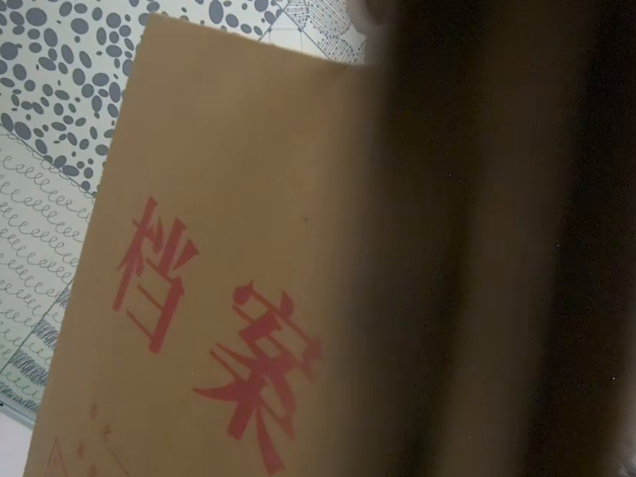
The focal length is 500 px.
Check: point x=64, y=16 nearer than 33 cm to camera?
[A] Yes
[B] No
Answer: [B]
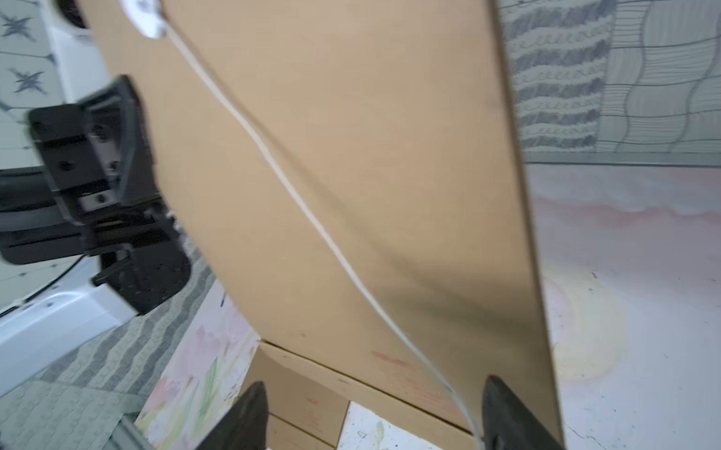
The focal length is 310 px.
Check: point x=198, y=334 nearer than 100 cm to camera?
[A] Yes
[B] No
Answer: [A]
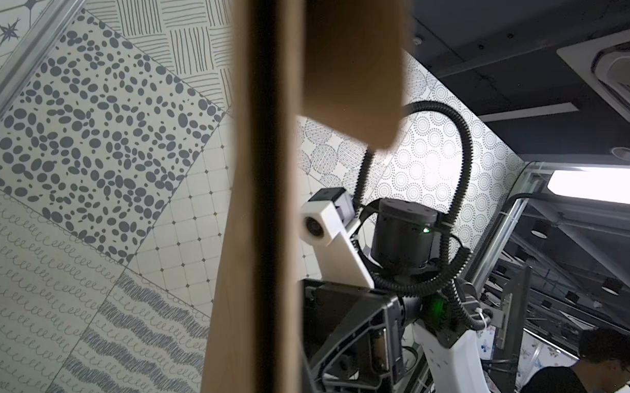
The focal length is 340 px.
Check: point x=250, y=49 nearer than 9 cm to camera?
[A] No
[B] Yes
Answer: [B]
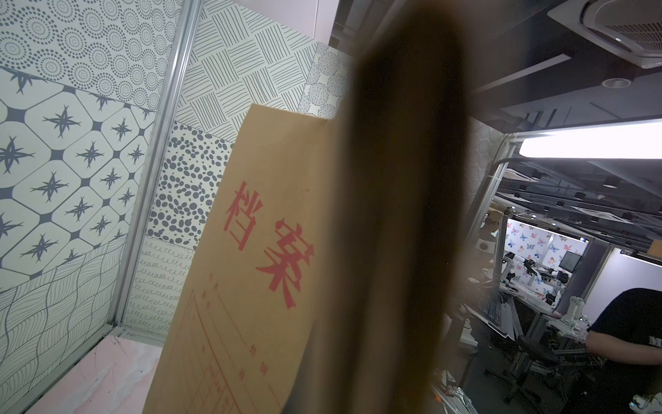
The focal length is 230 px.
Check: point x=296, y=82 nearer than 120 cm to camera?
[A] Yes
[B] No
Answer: [A]
